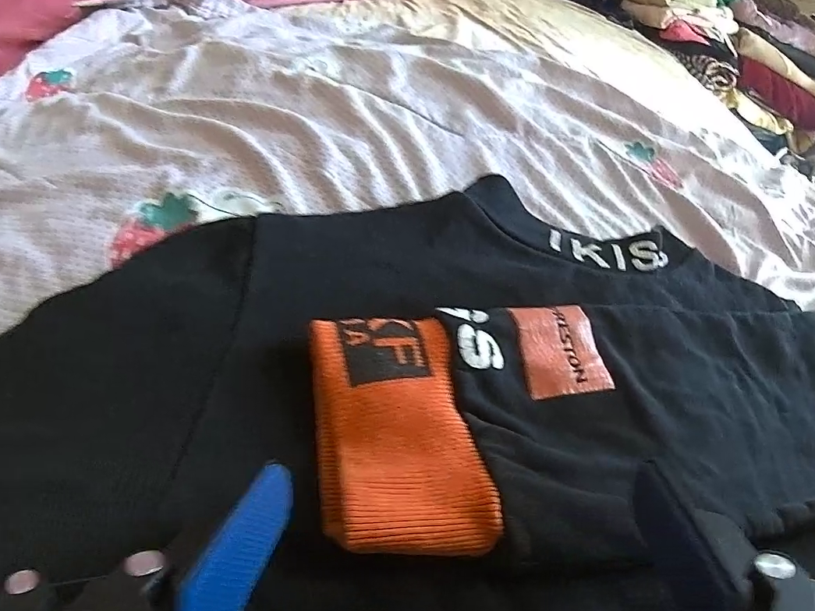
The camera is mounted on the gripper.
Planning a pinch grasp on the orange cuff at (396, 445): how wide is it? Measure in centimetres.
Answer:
About 5.1 cm across.
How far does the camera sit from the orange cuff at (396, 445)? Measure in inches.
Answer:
About 5.9 in.
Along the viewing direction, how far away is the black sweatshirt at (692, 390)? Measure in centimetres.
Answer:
Maybe 21.5 cm.
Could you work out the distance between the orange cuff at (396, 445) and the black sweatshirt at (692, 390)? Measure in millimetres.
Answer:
Close to 150 mm.
